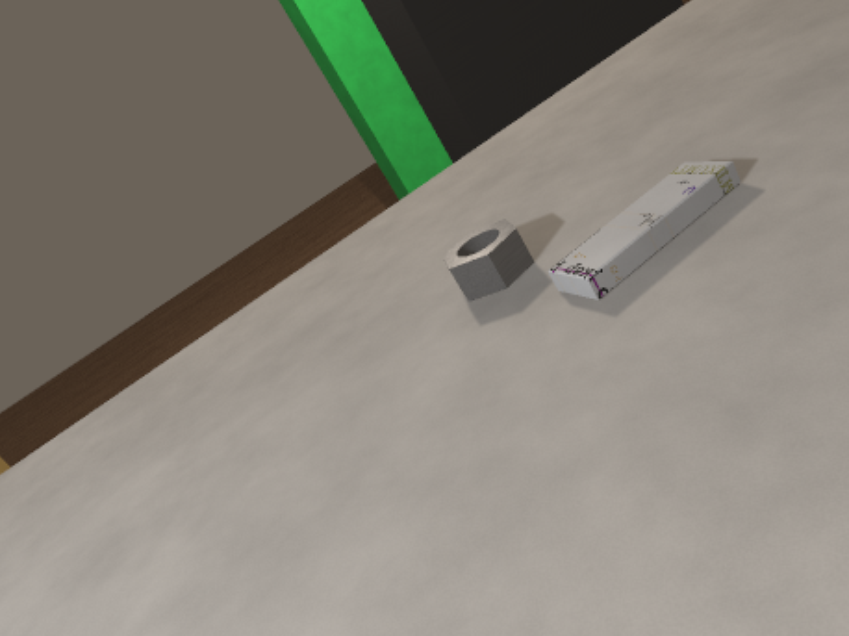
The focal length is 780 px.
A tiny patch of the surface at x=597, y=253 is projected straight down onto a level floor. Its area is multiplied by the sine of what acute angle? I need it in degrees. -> 90°.
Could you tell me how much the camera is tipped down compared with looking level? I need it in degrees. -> 21°.
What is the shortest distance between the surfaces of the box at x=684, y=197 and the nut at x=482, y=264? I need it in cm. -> 3.9 centimetres.
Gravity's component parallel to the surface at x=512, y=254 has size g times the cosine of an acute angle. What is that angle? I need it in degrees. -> 0°.
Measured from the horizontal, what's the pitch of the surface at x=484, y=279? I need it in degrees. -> 90°.
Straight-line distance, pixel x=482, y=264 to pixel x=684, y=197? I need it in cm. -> 9.9 centimetres.
